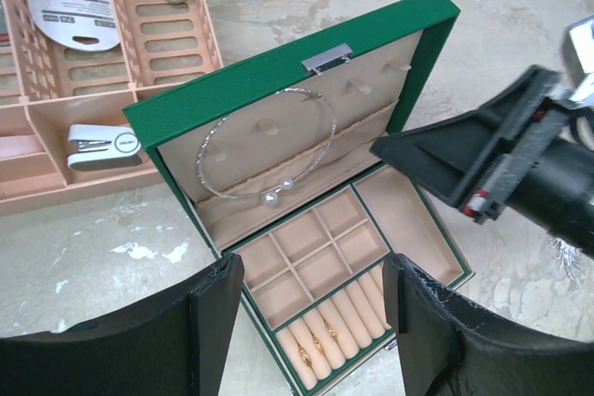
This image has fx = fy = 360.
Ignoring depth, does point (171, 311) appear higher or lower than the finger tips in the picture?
Lower
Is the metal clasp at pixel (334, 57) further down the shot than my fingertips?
No
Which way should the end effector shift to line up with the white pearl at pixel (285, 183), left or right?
left
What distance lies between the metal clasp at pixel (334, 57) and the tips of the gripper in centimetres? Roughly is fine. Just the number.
13
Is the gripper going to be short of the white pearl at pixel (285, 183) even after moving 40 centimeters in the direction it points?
No
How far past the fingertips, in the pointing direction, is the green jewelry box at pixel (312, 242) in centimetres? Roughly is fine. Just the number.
14
